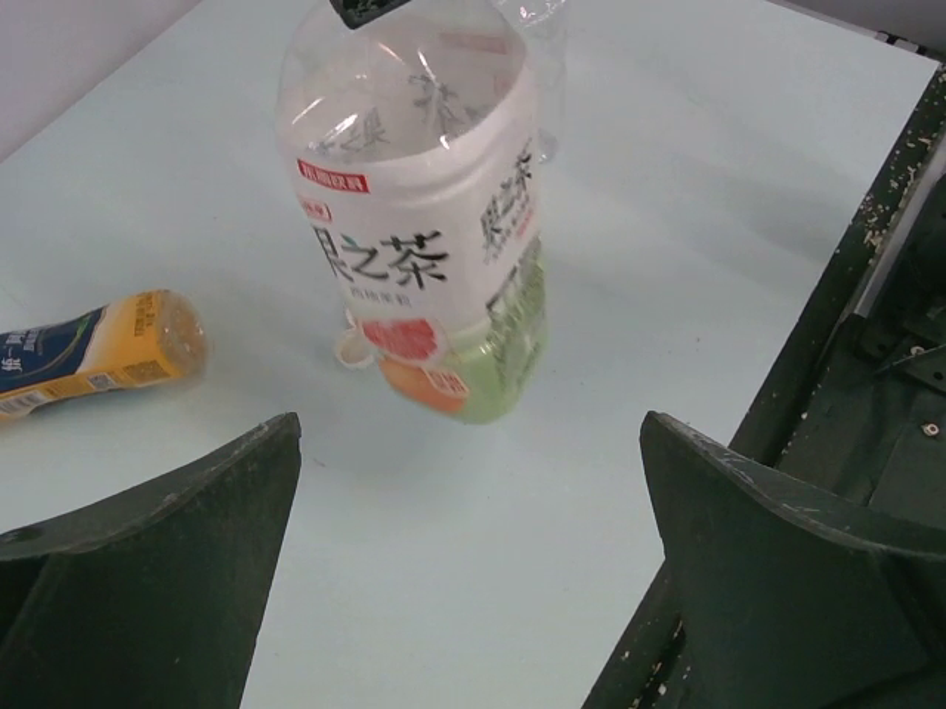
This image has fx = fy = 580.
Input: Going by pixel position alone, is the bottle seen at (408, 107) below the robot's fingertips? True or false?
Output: False.
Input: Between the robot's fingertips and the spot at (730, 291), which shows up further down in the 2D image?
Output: The robot's fingertips.
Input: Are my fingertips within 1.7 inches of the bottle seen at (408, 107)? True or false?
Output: False.
